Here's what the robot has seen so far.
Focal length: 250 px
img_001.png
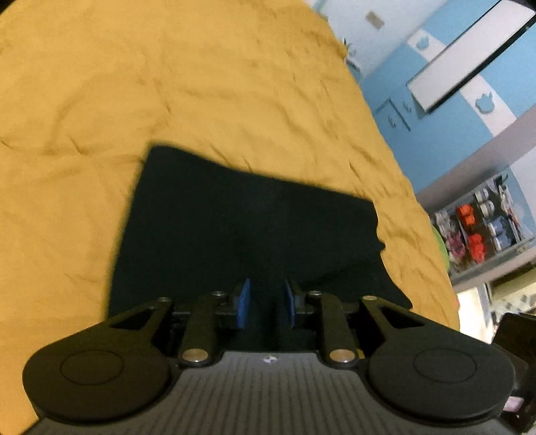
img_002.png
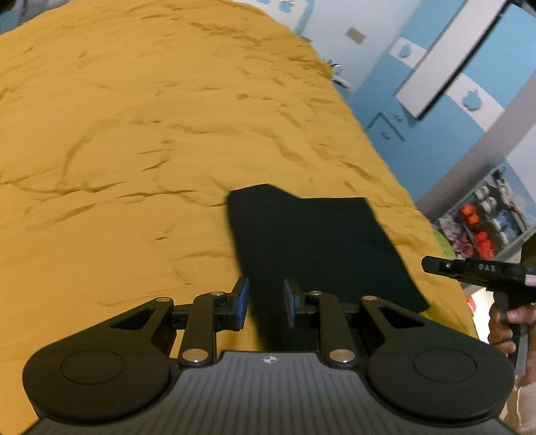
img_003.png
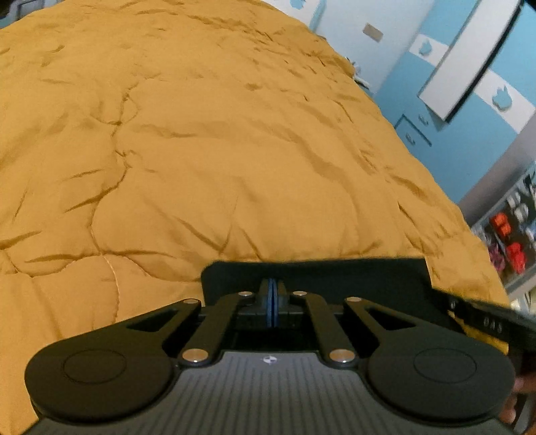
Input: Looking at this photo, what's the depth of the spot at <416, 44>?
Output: approximately 4.3 feet
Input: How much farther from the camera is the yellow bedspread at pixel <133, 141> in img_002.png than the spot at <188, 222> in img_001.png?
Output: 0.3 feet
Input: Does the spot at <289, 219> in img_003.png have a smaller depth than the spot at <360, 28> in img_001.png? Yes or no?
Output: yes
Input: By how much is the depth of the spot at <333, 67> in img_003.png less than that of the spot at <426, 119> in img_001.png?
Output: 1.1 feet
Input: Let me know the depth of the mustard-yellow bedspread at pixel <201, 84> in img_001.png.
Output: approximately 1.2 feet
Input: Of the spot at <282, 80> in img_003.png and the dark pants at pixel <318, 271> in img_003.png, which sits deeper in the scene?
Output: the spot at <282, 80> in img_003.png
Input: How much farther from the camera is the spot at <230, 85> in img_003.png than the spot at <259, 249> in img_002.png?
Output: 0.4 feet
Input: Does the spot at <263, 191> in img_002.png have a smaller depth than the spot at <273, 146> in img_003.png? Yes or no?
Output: no
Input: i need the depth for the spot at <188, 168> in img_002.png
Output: approximately 1.1 feet
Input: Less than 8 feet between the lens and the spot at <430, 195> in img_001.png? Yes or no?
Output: yes
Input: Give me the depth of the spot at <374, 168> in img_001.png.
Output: approximately 1.7 feet
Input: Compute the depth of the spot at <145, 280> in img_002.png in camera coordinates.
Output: approximately 0.7 feet
